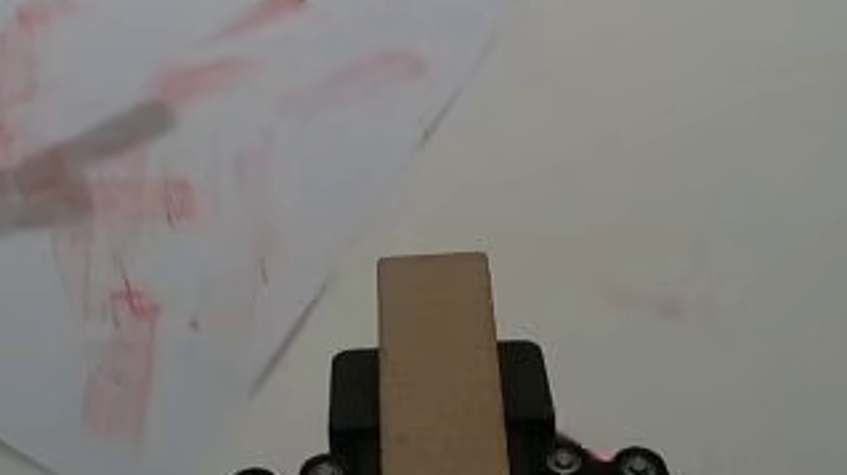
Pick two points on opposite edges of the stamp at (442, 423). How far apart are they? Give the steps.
True size: about 1.8 cm
Edge pixels: (381, 427), (506, 419)
Size in the image = sqrt((506 - 381)^2 + (427 - 419)^2) = 125 px
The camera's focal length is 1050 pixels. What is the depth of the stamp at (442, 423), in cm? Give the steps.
Depth = focal length * true size / size in the image = 1050 * 1.8 / 125 = 15.1 cm
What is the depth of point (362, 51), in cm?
29.7
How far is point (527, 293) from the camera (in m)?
0.24
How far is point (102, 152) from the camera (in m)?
0.27
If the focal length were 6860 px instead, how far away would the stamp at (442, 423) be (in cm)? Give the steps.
Depth = focal length * true size / size in the image = 6860 * 1.8 / 125 = 98.8 cm
